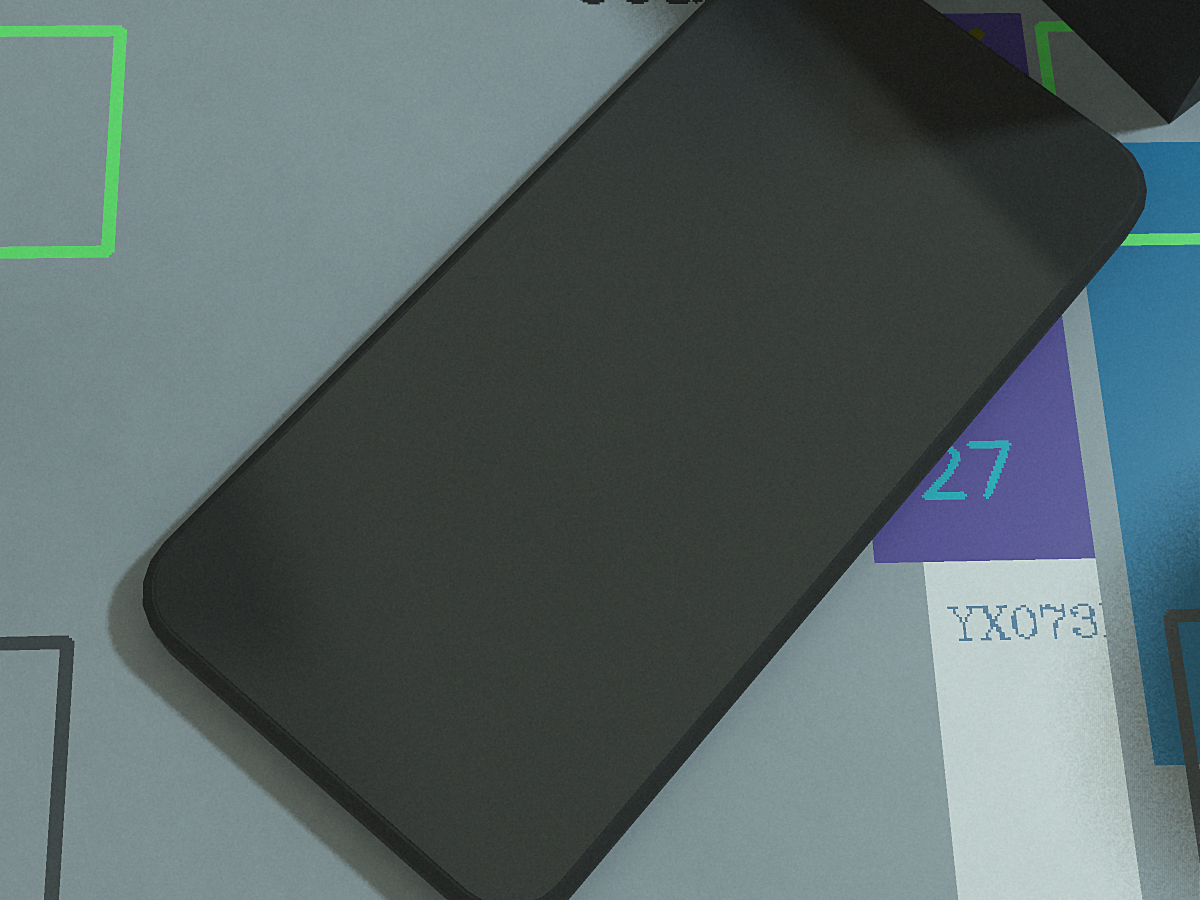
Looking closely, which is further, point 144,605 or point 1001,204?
point 1001,204

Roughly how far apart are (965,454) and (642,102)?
2.85 inches

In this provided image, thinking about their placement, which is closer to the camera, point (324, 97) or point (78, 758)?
point (78, 758)

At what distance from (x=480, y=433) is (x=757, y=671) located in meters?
0.051

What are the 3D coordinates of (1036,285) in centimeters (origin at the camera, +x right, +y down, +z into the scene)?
(6.5, -2.4, 28.6)

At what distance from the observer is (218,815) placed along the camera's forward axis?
0.260 m

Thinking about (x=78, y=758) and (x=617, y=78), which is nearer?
(x=78, y=758)

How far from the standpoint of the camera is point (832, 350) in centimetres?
28.0

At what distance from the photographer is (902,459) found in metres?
0.275

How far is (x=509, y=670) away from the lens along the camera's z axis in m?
0.261

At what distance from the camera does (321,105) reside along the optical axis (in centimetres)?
30.0

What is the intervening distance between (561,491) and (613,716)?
33 mm

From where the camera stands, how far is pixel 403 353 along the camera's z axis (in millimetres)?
277

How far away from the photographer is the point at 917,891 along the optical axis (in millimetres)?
261

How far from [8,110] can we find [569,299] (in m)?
0.093

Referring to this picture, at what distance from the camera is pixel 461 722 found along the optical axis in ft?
0.846

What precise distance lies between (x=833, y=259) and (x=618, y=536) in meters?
0.054

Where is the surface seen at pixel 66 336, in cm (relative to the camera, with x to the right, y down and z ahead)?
(-7.9, -1.7, 28.4)

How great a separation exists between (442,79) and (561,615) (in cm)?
9.2

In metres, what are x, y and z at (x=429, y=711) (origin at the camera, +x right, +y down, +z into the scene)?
(-0.023, 0.035, 0.258)

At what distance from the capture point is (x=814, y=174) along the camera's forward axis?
0.291 metres
